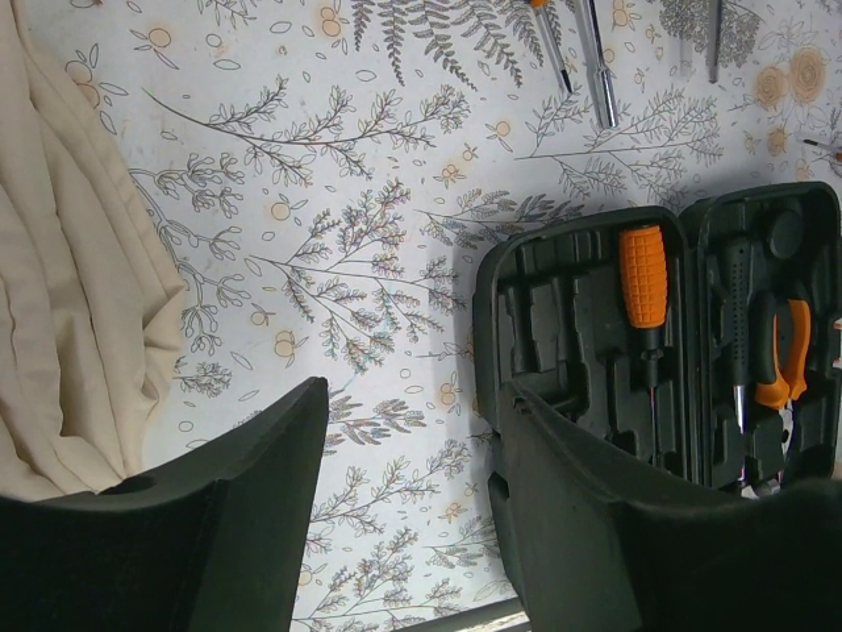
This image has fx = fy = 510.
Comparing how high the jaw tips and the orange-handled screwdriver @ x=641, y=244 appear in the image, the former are lower.
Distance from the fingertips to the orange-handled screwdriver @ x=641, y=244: 21.2 centimeters.
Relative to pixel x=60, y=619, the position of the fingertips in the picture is higher.
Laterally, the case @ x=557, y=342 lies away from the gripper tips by 8.2 centimeters to the right.
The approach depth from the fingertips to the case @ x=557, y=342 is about 10.1 centimeters.
